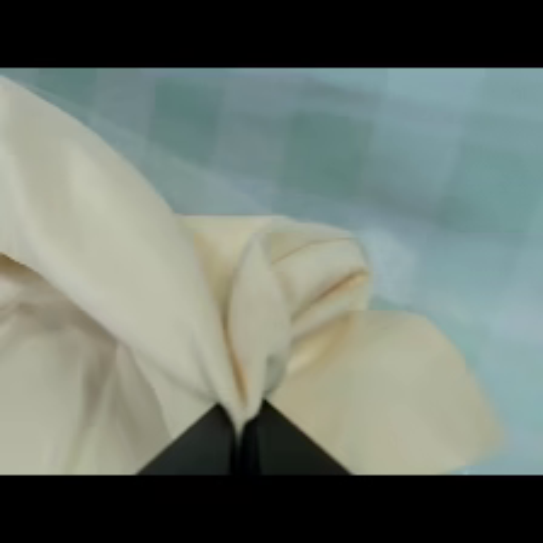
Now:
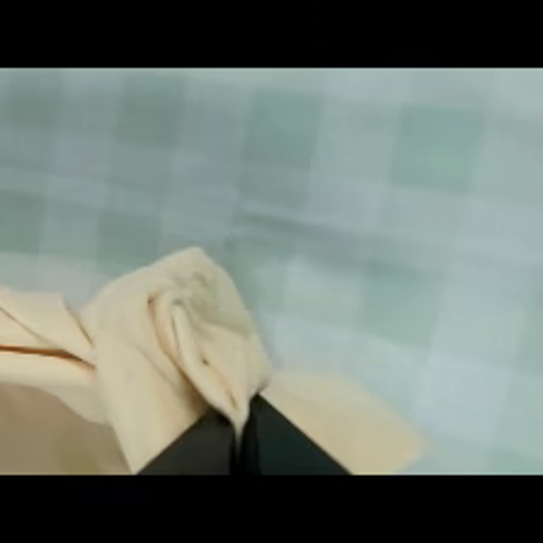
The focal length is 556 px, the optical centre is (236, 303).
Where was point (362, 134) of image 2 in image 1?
out of view
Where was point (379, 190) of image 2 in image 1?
out of view
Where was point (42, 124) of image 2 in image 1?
out of view
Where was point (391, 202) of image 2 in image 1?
out of view
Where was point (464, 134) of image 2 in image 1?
out of view
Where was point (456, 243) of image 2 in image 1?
out of view
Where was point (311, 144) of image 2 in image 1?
out of view
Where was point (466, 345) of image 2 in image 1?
out of view
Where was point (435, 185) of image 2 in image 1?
out of view
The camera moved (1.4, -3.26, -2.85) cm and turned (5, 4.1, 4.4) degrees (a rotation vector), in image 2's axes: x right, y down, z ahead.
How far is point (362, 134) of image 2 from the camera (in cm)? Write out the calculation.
In image 1: out of view, so can't triangulate
Depth: about 28.9 cm
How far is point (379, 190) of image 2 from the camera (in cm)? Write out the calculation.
In image 1: out of view, so can't triangulate
Depth: about 28.8 cm
